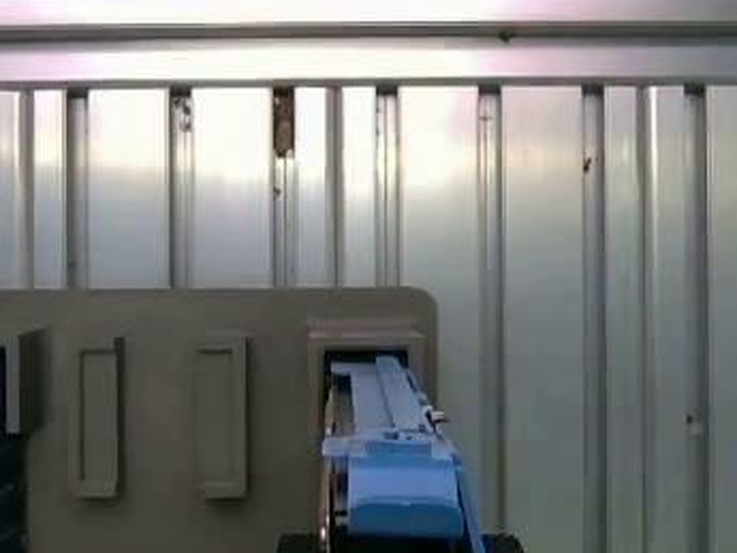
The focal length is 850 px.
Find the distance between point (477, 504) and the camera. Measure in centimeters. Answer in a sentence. In camera coordinates, point (477, 504) has a depth of 32.8 cm.
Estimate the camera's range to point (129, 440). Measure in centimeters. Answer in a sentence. Point (129, 440) sits 31.4 cm from the camera.
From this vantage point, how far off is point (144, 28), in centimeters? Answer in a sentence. Seen from the camera, point (144, 28) lies at a depth of 31.9 cm.
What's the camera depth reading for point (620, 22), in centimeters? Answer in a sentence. From the viewpoint of this photo, point (620, 22) is 32.4 cm away.
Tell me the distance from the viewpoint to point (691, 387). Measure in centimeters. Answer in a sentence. The image puts point (691, 387) at a depth of 33.2 cm.
